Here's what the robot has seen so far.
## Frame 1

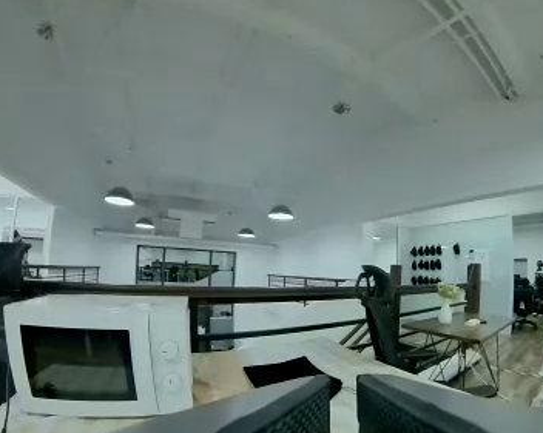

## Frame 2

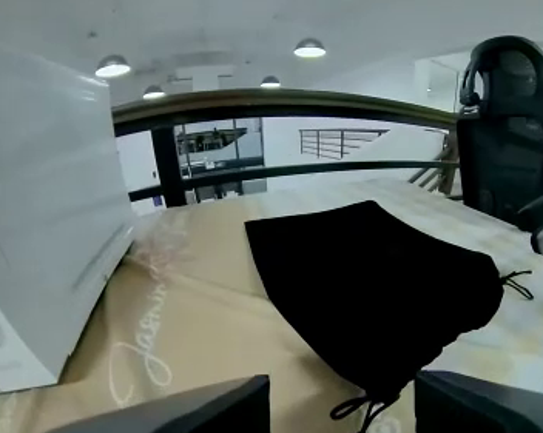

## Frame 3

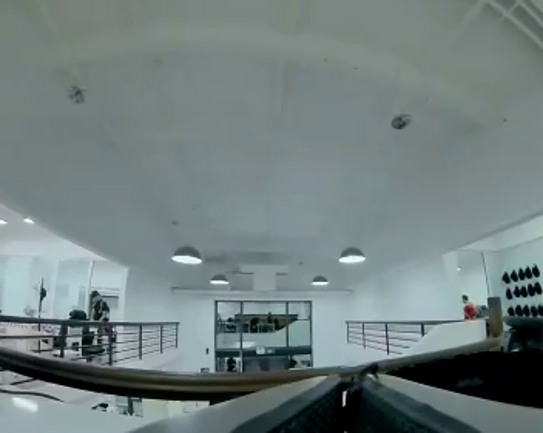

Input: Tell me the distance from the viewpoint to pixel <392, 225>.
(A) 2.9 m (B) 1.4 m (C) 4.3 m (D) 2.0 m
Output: C
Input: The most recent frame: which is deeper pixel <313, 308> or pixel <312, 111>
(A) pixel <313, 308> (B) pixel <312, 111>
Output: A
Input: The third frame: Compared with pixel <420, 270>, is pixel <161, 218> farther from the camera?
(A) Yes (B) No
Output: A
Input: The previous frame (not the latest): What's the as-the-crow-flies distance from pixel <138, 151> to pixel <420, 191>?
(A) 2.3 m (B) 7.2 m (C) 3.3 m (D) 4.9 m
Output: B
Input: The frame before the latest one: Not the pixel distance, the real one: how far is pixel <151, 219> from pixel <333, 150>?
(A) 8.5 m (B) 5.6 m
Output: B
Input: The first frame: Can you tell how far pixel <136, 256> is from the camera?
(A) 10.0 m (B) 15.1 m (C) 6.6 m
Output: C
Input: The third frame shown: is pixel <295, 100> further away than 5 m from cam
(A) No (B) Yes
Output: A
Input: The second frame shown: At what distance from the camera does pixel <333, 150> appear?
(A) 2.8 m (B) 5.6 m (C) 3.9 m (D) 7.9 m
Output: B
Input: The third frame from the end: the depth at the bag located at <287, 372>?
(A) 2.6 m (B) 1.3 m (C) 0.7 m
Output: C
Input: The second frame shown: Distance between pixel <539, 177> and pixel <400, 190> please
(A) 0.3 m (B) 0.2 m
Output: A
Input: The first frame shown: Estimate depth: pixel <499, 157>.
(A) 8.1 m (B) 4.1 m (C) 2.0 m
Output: C
